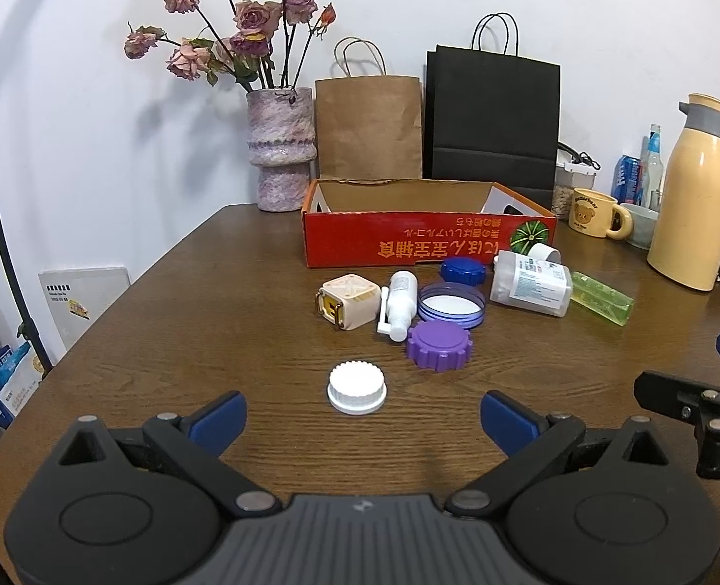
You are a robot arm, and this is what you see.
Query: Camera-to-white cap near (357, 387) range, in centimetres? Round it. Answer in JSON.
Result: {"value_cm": 24}
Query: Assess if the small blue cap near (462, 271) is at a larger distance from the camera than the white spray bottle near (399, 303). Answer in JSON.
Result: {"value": true}
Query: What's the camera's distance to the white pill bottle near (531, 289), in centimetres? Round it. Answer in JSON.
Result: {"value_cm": 34}
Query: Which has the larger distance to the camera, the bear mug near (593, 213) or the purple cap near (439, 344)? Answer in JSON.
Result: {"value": "bear mug"}
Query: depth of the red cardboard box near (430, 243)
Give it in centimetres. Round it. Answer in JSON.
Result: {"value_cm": 45}
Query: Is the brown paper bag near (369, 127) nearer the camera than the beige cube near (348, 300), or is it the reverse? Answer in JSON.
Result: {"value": "beige cube"}
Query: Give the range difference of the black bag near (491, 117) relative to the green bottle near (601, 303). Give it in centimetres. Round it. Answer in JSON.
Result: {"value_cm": 27}
